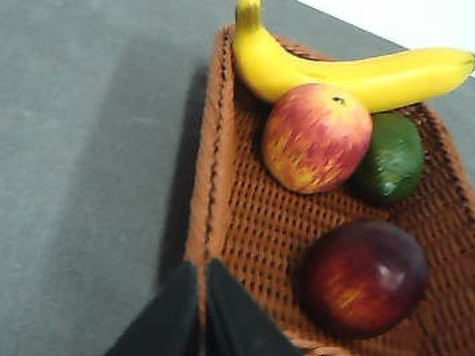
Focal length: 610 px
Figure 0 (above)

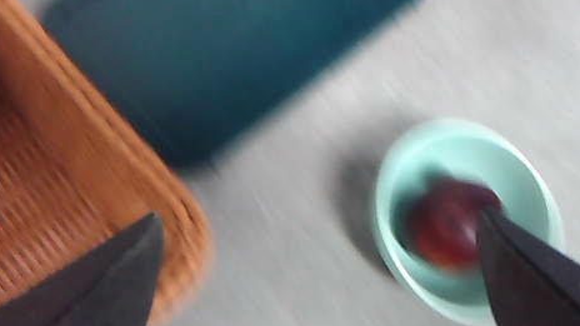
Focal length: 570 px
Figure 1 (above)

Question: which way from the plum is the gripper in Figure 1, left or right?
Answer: Left.

